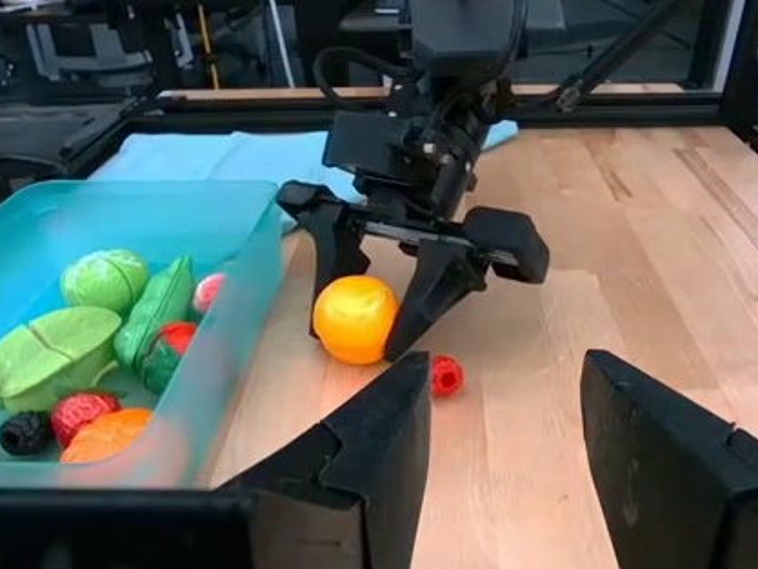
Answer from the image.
- What's the horizontal offset of the orange fruit at <355, 320> from the tool tip in this view? Answer in a sentence.
- Centering the tool tip on the orange fruit at <355, 320> calls for a sideways translation of 7.0 cm to the left.
- If the gripper moves 40 cm in the direction it points, is it still short of the orange fruit at <355, 320>, or not?
- Nope
